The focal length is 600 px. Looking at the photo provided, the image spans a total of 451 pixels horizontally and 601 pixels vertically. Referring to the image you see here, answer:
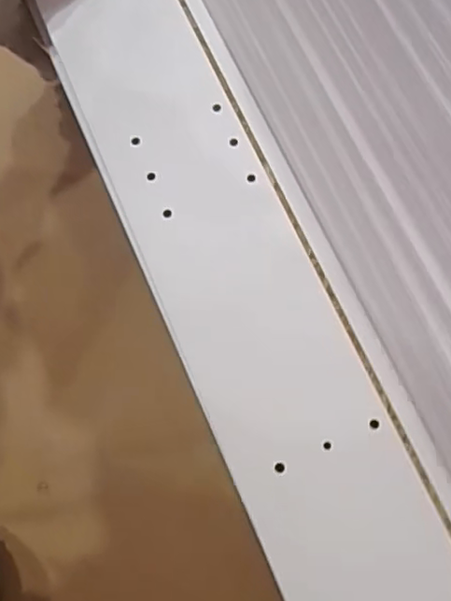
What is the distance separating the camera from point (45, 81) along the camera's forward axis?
0.565m

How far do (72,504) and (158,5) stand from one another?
1.292ft

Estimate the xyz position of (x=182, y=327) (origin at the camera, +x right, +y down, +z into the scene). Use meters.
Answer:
(-0.028, 0.018, 0.405)

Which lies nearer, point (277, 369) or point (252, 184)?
point (277, 369)

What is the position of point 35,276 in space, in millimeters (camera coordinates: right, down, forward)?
(-160, -19, 519)

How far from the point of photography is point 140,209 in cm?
42.9

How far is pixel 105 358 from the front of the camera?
0.500 m

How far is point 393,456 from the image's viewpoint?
0.355 meters

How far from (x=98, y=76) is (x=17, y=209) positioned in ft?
0.482

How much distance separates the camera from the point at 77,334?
1.668ft

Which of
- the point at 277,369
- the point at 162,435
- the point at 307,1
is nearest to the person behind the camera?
the point at 307,1

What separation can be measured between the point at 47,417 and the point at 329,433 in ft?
0.796

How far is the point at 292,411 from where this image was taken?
0.371 meters

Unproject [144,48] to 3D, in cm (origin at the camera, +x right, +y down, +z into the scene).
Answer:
(-6.1, -19.1, 46.8)

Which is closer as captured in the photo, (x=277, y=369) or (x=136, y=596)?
(x=277, y=369)

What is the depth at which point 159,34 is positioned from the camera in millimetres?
470

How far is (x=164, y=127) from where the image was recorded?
446 mm

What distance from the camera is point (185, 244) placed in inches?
16.51

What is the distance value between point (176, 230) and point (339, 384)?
0.155 meters

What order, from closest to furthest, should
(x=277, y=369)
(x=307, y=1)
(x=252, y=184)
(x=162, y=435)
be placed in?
(x=307, y=1) → (x=277, y=369) → (x=252, y=184) → (x=162, y=435)

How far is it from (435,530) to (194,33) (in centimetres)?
38.7
